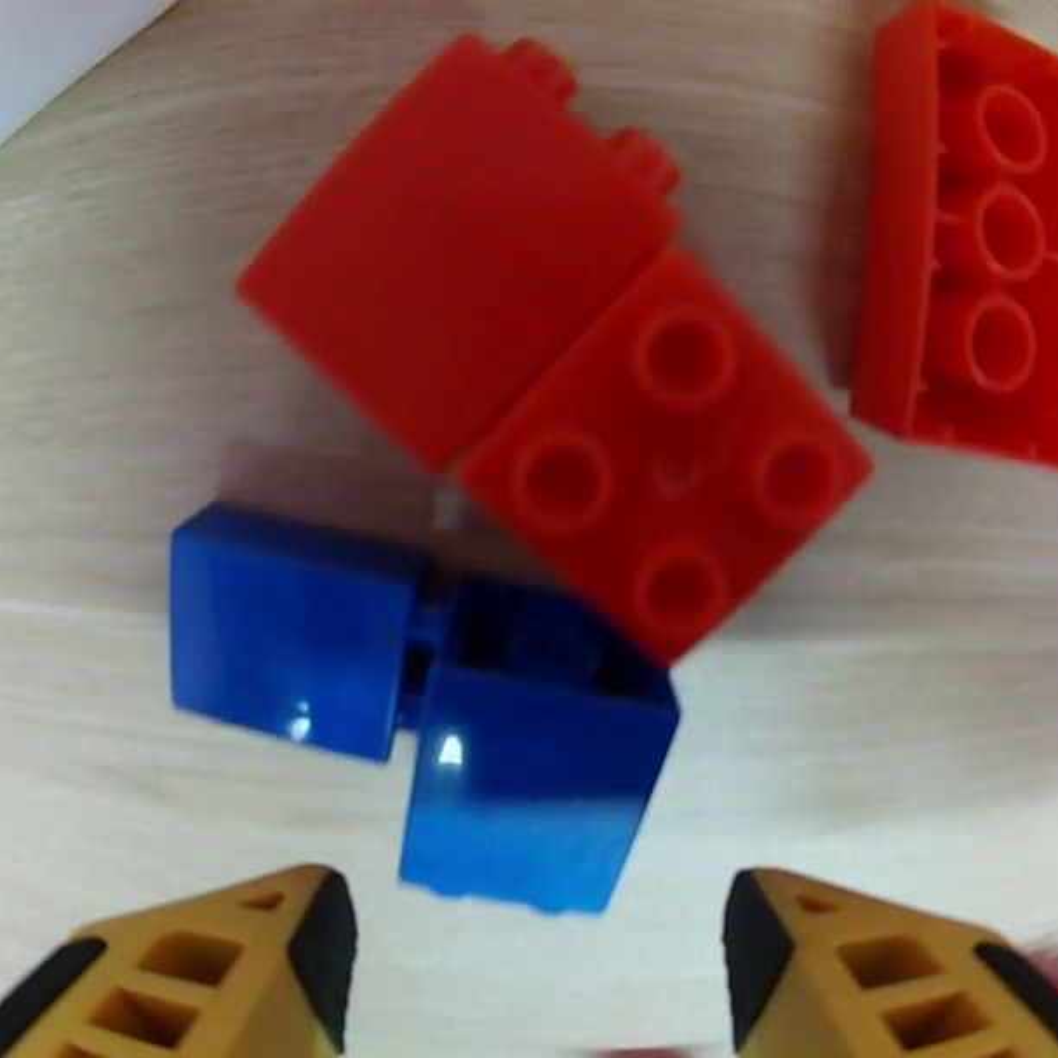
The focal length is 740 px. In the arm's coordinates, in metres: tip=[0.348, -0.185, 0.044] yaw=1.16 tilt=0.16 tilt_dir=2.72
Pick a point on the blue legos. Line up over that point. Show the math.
Blue legos: pixel (529, 782)
Going straight down, the gripper lands at: (549, 872)
Gap right in the picture ≈ -0.003 m
Gap up in the picture ≈ 0.017 m
Picture right, in the arm's axes = (cos(yaw), sin(yaw)) = (cos(1.16), sin(1.16)) = (0.399, 0.917)
Picture up, in the arm's axes = (-sin(yaw), cos(yaw)) = (-0.917, 0.399)
Move = gap right × picture right + gap up × picture up = -0.003 × (0.399, 0.917) + 0.017 × (-0.917, 0.399) = (-0.017, 0.004) m
Goal = tip + move = (0.348, -0.185) + (-0.017, 0.004) = (0.331, -0.181) m
Length of the move = √((-0.017)² + 0.004²) = 0.017 m
Lined up before moving (within 0.02 m)? 0.017 < 0.02, so yes
